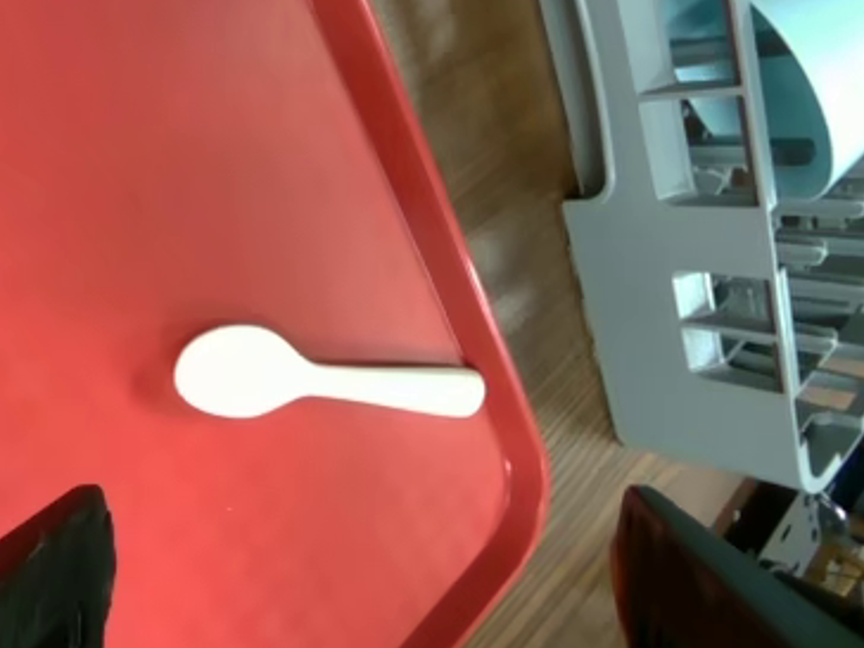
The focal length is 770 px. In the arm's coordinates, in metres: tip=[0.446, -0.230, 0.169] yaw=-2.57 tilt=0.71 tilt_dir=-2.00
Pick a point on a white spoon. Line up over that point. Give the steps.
White spoon: pixel (240, 369)
Going straight down, the gripper lands at: (29, 312)
Error right in the image: about 0.068 m
Error up in the image: about -0.026 m
Image right, in the arm's axes = (cos(yaw), sin(yaw)) = (cos(-2.57), sin(-2.57)) = (-0.841, -0.541)
Image up, in the arm's axes = (-sin(yaw), cos(yaw)) = (0.541, -0.841)
Move = error right * image right + error up * image up = 0.068 * (-0.841, -0.541) + (-0.026) * (0.541, -0.841) = (-0.071, -0.015) m
Target = tip + move = (0.446, -0.230) + (-0.071, -0.015) = (0.375, -0.245) m
Distance to move = sqrt((-0.071)^2 + (-0.015)^2) = 0.073 m
Already lined up (within 0.02 m)? 0.073 >= 0.02, so no
